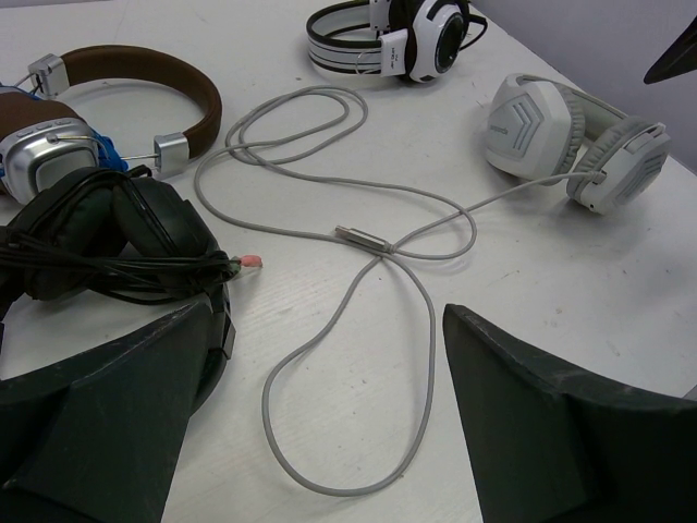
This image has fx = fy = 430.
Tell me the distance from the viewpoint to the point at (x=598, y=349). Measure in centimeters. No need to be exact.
The depth of the point at (x=598, y=349) is 35 centimeters.
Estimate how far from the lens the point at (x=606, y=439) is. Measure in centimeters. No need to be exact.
Seen from the camera, the point at (x=606, y=439) lies at a depth of 6 centimeters.
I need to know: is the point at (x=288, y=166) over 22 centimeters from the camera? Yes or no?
yes
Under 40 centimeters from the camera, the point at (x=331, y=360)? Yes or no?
yes
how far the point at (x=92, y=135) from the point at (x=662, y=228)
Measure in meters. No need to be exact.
The point at (x=662, y=228) lies at a distance from the point at (x=92, y=135) of about 0.56 meters.
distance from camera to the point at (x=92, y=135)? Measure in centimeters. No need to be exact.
The depth of the point at (x=92, y=135) is 33 centimeters.
